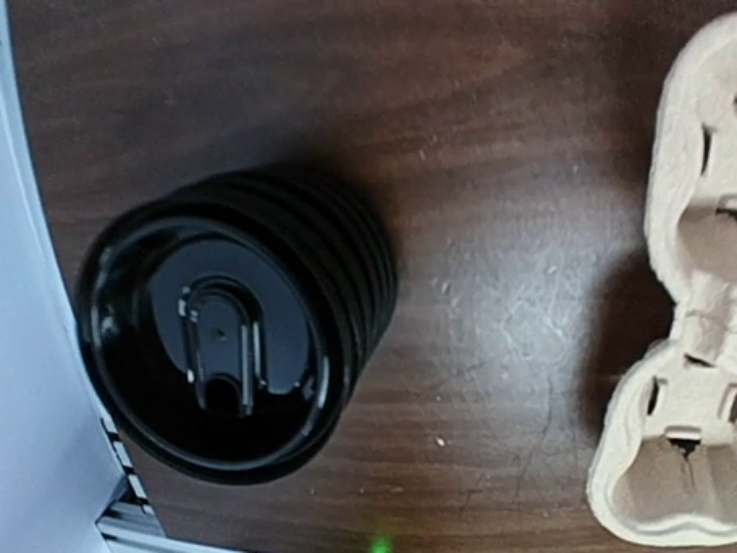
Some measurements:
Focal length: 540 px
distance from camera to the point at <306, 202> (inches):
6.6
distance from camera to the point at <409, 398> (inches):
9.8
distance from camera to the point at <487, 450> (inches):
9.8
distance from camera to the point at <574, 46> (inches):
7.1
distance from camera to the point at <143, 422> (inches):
6.4
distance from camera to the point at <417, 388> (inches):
9.7
